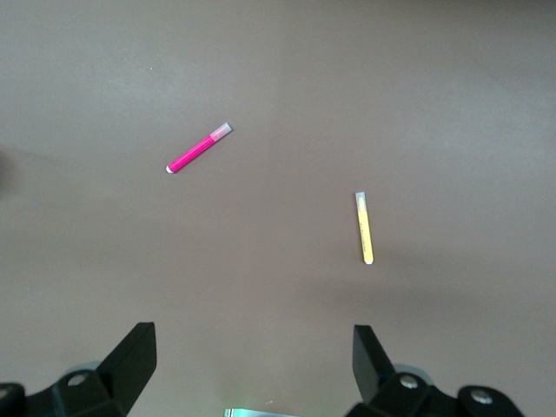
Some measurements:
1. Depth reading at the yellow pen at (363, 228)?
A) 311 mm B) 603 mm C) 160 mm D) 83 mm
B
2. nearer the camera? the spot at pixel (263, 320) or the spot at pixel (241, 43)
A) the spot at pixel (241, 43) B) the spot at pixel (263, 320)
A
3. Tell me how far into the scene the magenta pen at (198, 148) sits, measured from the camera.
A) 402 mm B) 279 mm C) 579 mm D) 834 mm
C
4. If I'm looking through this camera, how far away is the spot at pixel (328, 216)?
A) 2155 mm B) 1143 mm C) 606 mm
C
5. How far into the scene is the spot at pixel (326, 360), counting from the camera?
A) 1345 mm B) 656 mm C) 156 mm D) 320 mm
B
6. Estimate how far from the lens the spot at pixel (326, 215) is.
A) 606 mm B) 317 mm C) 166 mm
A
